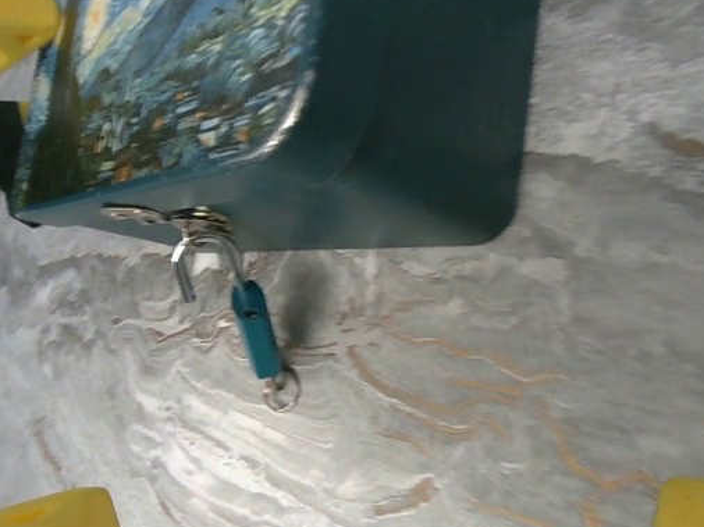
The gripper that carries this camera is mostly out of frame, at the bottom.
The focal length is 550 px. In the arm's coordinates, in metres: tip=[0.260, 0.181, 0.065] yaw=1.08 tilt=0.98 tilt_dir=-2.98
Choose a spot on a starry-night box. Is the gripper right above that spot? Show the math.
Starry-night box: pixel (184, 67)
Going straight down, the gripper lands at: (527, 491)
Error right in the picture ≈ -0.032 m
Error up in the picture ≈ 0.090 m
Picture right, in the arm's axes = (cos(yaw), sin(yaw)) = (cos(1.08), sin(1.08)) = (0.471, 0.882)
Picture up, in the arm's axes = (-sin(yaw), cos(yaw)) = (-0.882, 0.471)
Move = error right × picture right + error up × picture up = -0.032 × (0.471, 0.882) + 0.090 × (-0.882, 0.471) = (-0.094, 0.014) m
New position = tip + move = (0.260, 0.181) + (-0.094, 0.014) = (0.166, 0.195) m
Length of the move = √((-0.094)² + 0.014²) = 0.095 m
Lined up (within 0.02 m)? 0.095 ≥ 0.02, so no
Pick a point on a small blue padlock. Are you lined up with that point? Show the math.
Small blue padlock: pixel (255, 333)
Going straight down, the gripper lands at: (527, 491)
Error right in the picture ≈ -0.082 m
Error up in the picture ≈ 0.047 m
Picture right, in the arm's axes = (cos(yaw), sin(yaw)) = (cos(1.08), sin(1.08)) = (0.471, 0.882)
Picture up, in the arm's axes = (-sin(yaw), cos(yaw)) = (-0.882, 0.471)
Move = error right × picture right + error up × picture up = -0.082 × (0.471, 0.882) + 0.047 × (-0.882, 0.471) = (-0.080, -0.050) m
New position = tip + move = (0.260, 0.181) + (-0.080, -0.050) = (0.180, 0.131) m
Length of the move = √((-0.080)² + (-0.050)²) = 0.094 m
Lined up (within 0.02 m)? 0.094 ≥ 0.02, so no
